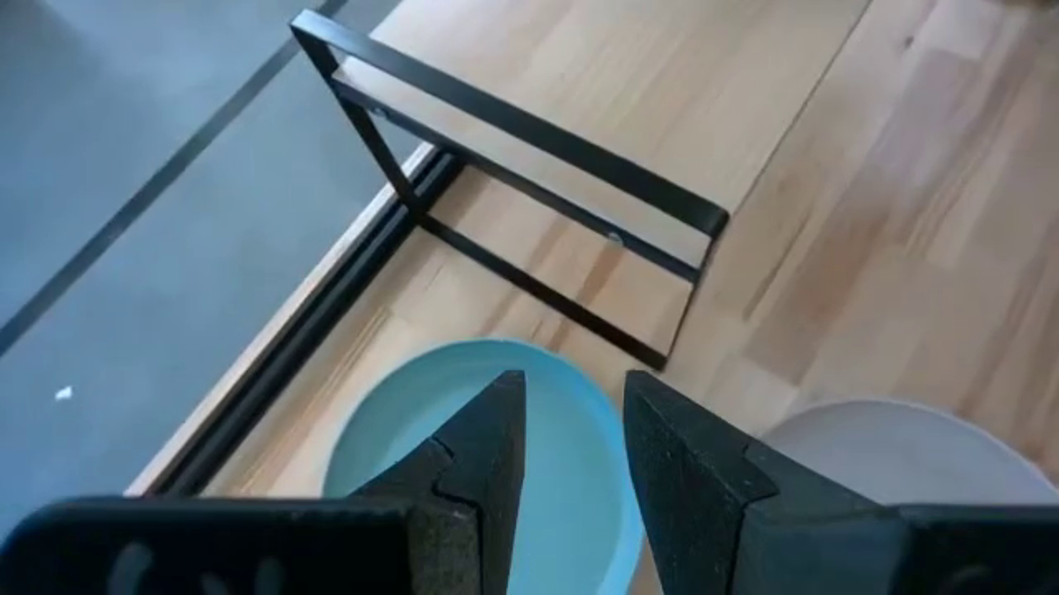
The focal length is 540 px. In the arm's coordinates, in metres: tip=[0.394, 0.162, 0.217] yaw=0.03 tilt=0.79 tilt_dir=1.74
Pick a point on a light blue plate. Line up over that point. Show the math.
Light blue plate: pixel (579, 534)
Spot straight below the gripper: (606, 494)
Error right in the image: about -0.017 m
Error up in the image: about -0.021 m
Image right, in the arm's axes = (cos(yaw), sin(yaw)) = (cos(0.03), sin(0.03)) = (1.000, 0.030)
Image up, in the arm's axes = (-sin(yaw), cos(yaw)) = (-0.030, 1.000)
Move = error right * image right + error up * image up = -0.017 * (1.000, 0.030) + (-0.021) * (-0.030, 1.000) = (-0.016, -0.022) m
Target = tip + move = (0.394, 0.162) + (-0.016, -0.022) = (0.378, 0.140) m
Length of the move = sqrt((-0.016)^2 + (-0.022)^2) = 0.027 m
Lined up before the move (within 0.02 m)? 0.027 >= 0.02, so no
